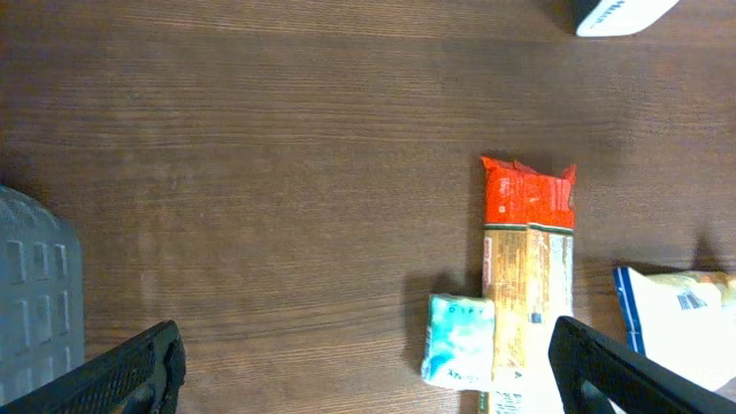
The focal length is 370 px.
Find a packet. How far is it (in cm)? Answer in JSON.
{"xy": [458, 352], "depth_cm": 31.1}
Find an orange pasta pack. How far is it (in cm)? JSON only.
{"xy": [530, 213], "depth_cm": 33.1}
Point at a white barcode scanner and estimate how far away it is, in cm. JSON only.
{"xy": [606, 17], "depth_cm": 37.1}
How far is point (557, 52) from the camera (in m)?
0.396
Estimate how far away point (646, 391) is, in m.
0.062
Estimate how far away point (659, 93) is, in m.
0.415
